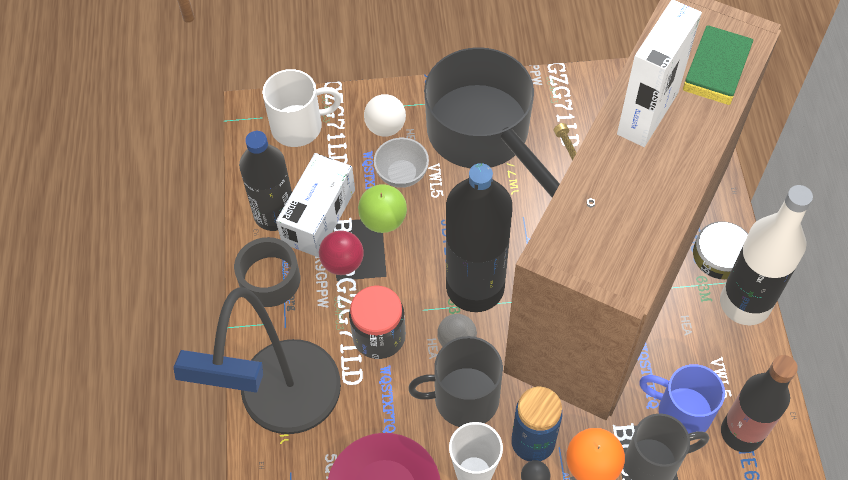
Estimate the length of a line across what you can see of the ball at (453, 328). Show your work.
Actual size: about 5.1 cm
Edges: (437, 333), (472, 323)
Apparent size = sqrt((472 - 437)^2 + (333 - 323)^2) = 36 px
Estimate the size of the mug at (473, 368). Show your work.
Actual size: about 12.2 cm
Edges: (441, 414), (491, 344)
Apparent size = sqrt((491 - 441)^2 + (414 - 344)^2) = 86 px
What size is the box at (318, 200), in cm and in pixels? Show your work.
Actual size: about 14.8 cm
Edges: (292, 247), (340, 162)
Apparent size = sqrt((340 - 292)^2 + (247 - 162)^2) = 98 px
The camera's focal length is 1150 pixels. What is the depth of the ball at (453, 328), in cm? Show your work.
Distance = focal length * actual size / apparent size = 1150 * 5.1 / 36 = 162.9 cm
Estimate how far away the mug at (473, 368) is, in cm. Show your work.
Distance = focal length * actual size / apparent size = 1150 * 12.2 / 86 = 163.1 cm
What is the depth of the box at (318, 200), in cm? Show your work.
Distance = focal length * actual size / apparent size = 1150 * 14.8 / 98 = 173.7 cm
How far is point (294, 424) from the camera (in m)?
1.60
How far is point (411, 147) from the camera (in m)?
1.82
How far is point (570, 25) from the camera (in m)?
2.74
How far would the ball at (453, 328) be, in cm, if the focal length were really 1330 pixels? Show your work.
Distance = focal length * actual size / apparent size = 1330 * 5.1 / 36 = 188.4 cm
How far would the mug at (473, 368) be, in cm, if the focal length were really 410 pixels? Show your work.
Distance = focal length * actual size / apparent size = 410 * 12.2 / 86 = 58.2 cm
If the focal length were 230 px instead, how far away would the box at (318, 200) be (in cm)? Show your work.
Distance = focal length * actual size / apparent size = 230 * 14.8 / 98 = 34.7 cm
